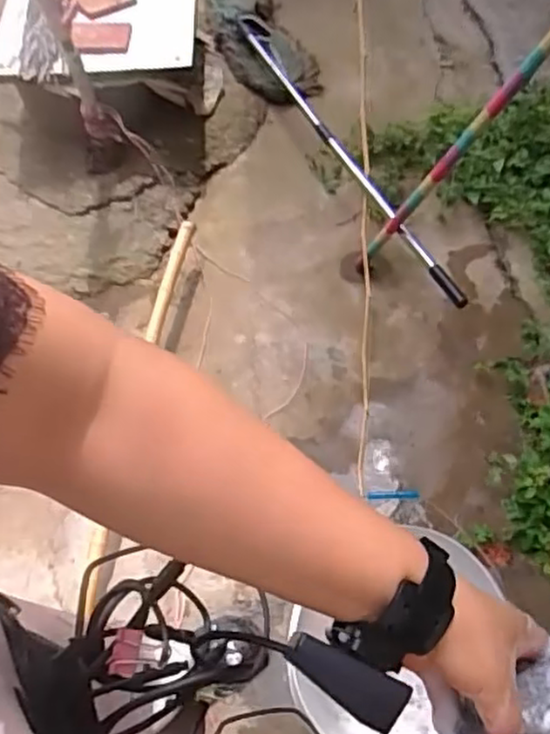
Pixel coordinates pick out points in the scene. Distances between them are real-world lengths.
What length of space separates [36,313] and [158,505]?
3.85 inches

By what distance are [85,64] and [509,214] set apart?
105.8cm

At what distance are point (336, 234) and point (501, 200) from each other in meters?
0.423

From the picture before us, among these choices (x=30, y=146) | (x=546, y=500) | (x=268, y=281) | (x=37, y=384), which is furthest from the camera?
(x=30, y=146)

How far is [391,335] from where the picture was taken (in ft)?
5.250

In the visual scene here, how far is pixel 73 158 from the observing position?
1.835m

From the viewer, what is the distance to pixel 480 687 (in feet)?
1.126

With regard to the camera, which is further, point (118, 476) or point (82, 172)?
point (82, 172)

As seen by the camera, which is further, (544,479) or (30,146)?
(30,146)

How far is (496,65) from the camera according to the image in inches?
78.66

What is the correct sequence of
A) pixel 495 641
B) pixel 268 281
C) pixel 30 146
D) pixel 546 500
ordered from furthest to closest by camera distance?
1. pixel 30 146
2. pixel 268 281
3. pixel 546 500
4. pixel 495 641

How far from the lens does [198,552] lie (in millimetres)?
344

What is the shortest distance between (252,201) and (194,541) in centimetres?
159.8

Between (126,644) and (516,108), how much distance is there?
1.770 m

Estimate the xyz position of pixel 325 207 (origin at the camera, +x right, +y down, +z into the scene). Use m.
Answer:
(0.143, -0.389, 1.791)

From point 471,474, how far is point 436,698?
1.049 meters

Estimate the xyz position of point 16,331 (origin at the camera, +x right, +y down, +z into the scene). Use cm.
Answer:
(-9.2, -1.1, 27.8)

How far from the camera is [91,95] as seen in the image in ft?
5.736

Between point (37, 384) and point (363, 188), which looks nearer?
point (37, 384)

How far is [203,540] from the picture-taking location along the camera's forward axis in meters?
0.337

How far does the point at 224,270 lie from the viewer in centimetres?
174.1

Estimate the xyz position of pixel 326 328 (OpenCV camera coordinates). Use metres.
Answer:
(0.131, -0.081, 1.610)

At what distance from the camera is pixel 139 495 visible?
321 mm
